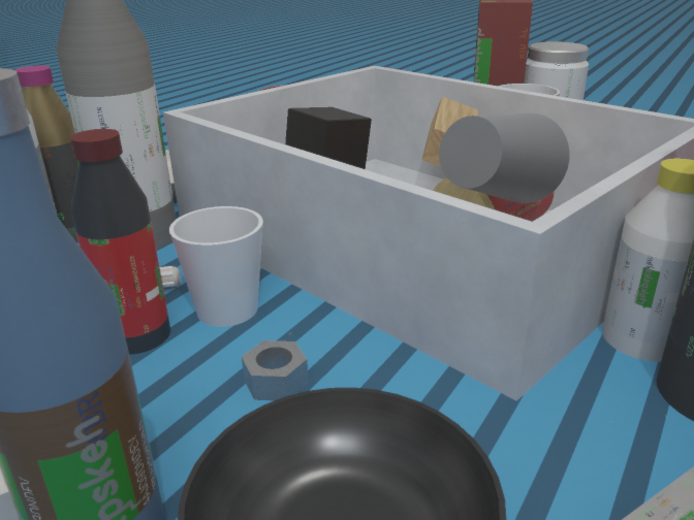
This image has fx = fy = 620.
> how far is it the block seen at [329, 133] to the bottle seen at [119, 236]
0.244 m
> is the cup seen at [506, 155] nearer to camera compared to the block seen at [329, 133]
Yes.
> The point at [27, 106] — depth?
The depth is 0.569 m.
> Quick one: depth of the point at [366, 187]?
Close to 0.434 m.
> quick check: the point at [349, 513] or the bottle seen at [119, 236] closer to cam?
The point at [349, 513], it seems.
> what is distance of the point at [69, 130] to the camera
It's roughly 0.589 m from the lens.
